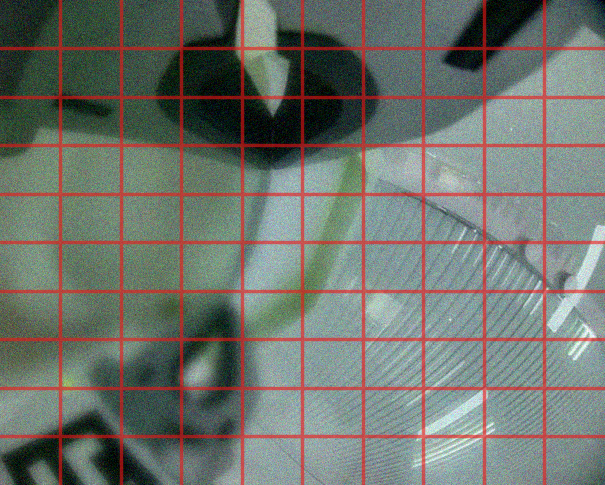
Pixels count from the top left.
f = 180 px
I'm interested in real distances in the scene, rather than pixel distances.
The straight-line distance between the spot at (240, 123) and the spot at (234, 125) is 0.2 inches.
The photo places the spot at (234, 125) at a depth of 2.7 inches.
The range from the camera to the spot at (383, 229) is 12.6 inches.
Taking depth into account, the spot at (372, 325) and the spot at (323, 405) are 12.0 inches apart.
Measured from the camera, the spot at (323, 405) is 15.8 inches away.
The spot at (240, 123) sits 2.9 inches from the camera.
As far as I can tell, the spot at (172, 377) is 3.3 inches from the camera.
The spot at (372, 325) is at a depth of 13.4 inches.
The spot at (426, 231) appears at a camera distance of 11.1 inches.
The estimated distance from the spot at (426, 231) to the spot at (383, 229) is 2.9 inches.
